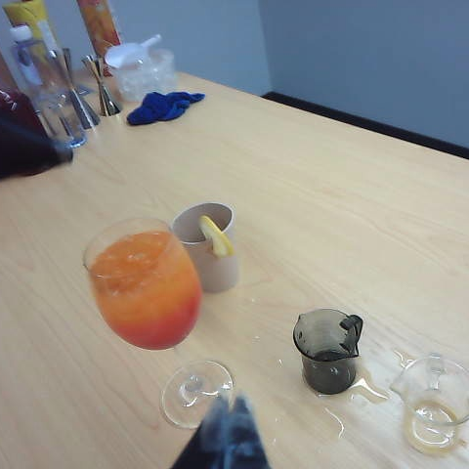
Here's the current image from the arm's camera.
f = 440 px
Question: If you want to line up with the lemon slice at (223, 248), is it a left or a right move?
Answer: left

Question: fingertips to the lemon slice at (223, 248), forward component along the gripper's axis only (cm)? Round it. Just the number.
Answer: 34

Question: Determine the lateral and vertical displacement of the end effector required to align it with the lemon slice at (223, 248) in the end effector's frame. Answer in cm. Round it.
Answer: left: 5 and down: 19

